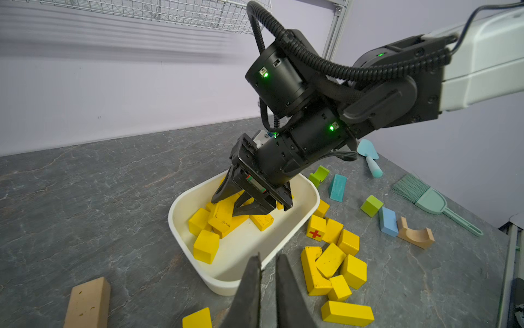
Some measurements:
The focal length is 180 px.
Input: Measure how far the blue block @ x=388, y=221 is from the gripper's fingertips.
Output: 40.8 cm
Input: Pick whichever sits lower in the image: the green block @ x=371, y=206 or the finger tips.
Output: the finger tips
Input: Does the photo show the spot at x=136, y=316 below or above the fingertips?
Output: below
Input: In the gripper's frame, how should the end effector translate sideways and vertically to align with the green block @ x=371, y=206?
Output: 23.8 cm to the right / 18.0 cm down
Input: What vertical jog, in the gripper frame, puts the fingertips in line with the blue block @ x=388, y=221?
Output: 19.8 cm down
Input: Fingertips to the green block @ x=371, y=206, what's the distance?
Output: 39.6 cm
